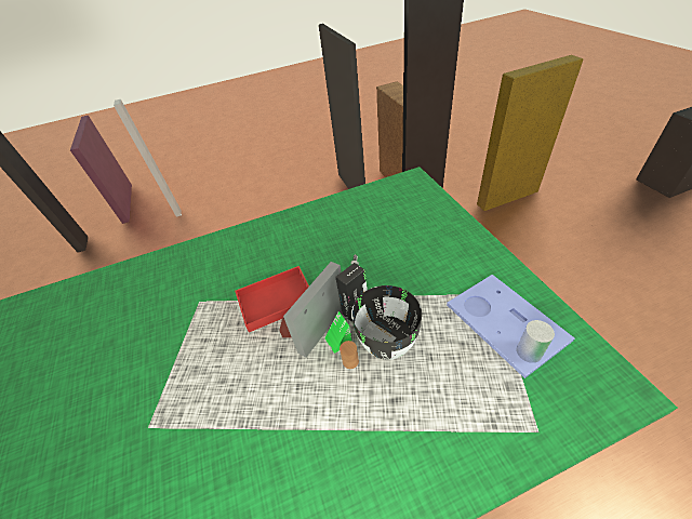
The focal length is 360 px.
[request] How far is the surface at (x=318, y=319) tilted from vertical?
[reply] 0°
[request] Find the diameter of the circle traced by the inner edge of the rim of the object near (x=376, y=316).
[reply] 124 mm
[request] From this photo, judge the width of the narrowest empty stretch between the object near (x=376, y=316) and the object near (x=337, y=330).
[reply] 8 mm
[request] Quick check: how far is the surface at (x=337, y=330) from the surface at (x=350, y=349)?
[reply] 58 mm
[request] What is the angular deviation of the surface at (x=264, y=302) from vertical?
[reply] 90°
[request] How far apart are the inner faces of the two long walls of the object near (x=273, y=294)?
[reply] 100 mm
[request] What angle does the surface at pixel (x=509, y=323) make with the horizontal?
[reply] 0°
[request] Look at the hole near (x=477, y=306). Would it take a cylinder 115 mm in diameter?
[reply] nope
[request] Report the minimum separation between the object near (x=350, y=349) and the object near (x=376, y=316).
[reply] 10 mm
